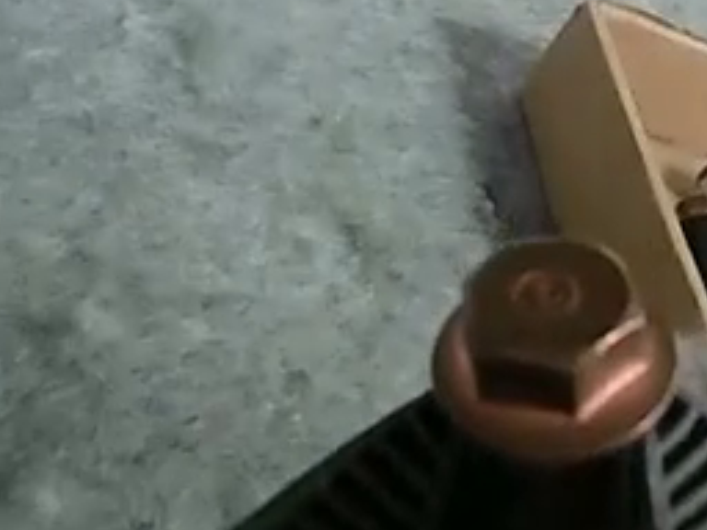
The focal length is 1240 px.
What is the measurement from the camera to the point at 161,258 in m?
0.243

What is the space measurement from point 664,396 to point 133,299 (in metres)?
0.141

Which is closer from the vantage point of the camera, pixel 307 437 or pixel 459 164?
pixel 307 437

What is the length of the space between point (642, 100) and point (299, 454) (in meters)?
0.192

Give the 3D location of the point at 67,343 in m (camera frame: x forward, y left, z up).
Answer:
(0.224, 0.048, -0.013)

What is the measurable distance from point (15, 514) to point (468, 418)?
0.112m

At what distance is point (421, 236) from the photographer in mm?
280

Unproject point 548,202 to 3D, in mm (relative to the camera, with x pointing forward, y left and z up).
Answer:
(322, -50, 16)

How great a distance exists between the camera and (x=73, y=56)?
0.865 ft

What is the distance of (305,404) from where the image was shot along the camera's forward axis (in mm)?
238

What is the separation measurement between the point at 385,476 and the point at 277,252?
0.145 meters

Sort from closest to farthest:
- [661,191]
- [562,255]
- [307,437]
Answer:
[562,255] → [307,437] → [661,191]

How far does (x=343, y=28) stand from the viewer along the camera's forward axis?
1.021 ft

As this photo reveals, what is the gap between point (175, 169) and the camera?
0.258 m

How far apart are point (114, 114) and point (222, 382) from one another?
6.2 cm

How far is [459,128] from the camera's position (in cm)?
31.1

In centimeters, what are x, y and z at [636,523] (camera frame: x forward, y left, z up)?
(10.5, -2.4, -2.2)

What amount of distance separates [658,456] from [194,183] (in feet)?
0.542

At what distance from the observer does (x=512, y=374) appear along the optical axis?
0.108 meters

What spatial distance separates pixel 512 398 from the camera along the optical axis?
109 millimetres

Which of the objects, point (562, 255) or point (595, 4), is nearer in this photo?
point (562, 255)

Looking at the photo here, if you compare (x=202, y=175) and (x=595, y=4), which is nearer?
(x=202, y=175)

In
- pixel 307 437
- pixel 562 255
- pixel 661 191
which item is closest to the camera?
pixel 562 255
